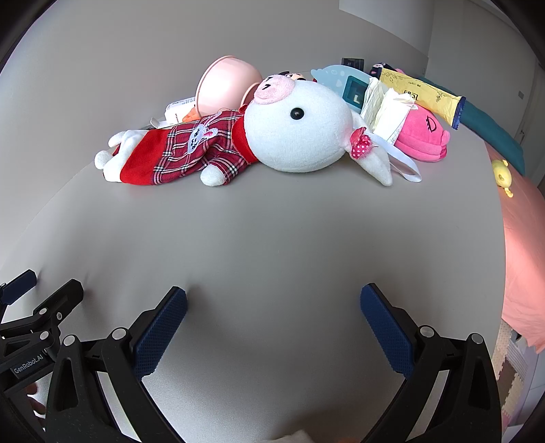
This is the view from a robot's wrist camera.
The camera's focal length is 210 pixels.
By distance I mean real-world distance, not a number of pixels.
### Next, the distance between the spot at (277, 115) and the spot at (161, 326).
0.141 m

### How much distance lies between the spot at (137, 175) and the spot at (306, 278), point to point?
0.176 m

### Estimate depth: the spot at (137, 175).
0.169 m

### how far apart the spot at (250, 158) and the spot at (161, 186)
0.088 m

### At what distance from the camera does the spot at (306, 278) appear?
0.124 m

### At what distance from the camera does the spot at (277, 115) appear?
0.132 m

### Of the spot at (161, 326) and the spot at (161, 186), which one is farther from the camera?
the spot at (161, 186)

